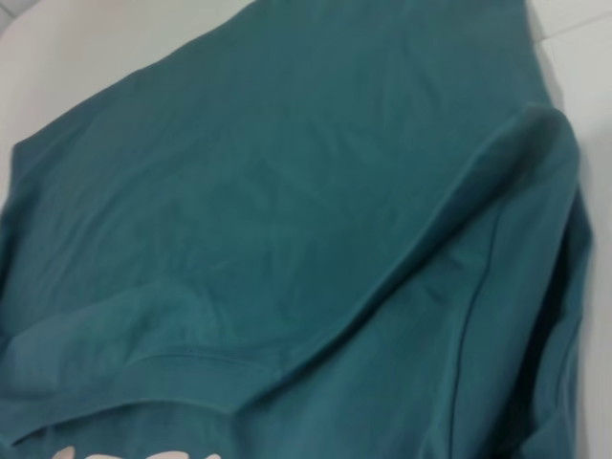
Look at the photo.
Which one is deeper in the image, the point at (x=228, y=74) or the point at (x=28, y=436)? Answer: The point at (x=228, y=74).
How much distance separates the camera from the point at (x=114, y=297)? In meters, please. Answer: 0.388 m.
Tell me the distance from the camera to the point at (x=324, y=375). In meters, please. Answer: 0.261 m.
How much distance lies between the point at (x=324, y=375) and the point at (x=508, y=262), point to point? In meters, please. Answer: 0.094 m.
